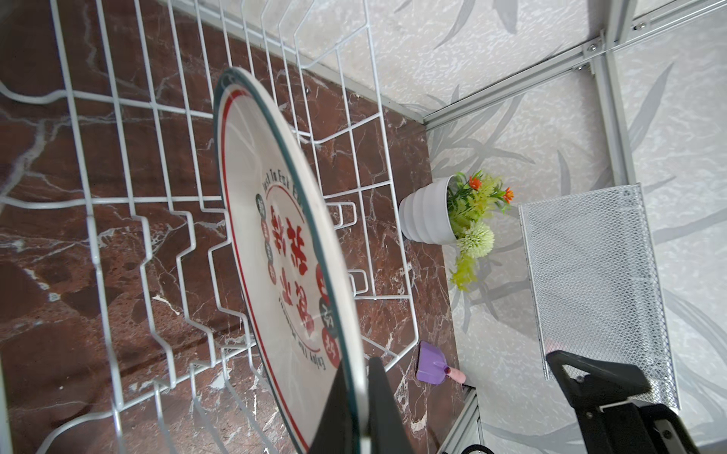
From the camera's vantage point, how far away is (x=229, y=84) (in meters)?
0.115

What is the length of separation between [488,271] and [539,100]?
1.331ft

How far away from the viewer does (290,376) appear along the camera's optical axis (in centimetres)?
15.7

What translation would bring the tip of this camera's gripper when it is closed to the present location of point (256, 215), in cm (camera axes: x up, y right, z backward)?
(5.7, -6.8, -7.3)

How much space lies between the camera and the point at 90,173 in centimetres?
21.0

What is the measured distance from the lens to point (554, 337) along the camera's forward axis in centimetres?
51.8

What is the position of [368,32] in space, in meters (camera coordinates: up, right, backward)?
(0.217, 0.008, -0.306)

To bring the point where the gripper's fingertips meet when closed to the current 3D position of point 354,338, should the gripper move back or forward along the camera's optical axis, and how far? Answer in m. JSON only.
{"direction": "back", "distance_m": 0.030}

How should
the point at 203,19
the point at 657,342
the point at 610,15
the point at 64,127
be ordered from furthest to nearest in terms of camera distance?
the point at 657,342
the point at 610,15
the point at 203,19
the point at 64,127

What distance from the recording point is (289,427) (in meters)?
0.156

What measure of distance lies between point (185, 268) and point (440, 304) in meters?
0.553

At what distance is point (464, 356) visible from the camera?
744mm

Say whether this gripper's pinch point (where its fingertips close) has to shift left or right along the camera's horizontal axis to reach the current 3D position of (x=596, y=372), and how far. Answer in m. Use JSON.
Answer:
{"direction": "right", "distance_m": 0.203}

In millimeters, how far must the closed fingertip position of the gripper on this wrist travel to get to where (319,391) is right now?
50

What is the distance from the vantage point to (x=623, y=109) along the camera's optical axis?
19.10 inches

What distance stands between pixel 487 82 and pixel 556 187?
28.4cm

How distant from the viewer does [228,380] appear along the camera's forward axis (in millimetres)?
265

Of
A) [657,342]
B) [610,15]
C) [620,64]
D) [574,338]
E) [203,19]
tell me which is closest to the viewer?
[203,19]

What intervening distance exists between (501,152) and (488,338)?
46.5cm

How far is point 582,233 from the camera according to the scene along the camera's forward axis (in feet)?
1.783

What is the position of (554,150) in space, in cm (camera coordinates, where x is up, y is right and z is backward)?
(16.0, 43.8, -58.0)

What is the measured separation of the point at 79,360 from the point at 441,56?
0.629 m

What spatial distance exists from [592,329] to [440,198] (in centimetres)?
45.0

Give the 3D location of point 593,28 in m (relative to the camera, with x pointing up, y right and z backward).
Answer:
(0.348, 0.434, -0.478)

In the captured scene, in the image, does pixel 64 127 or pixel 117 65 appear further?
pixel 117 65

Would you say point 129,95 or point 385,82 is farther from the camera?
point 385,82

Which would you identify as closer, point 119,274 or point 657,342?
point 119,274
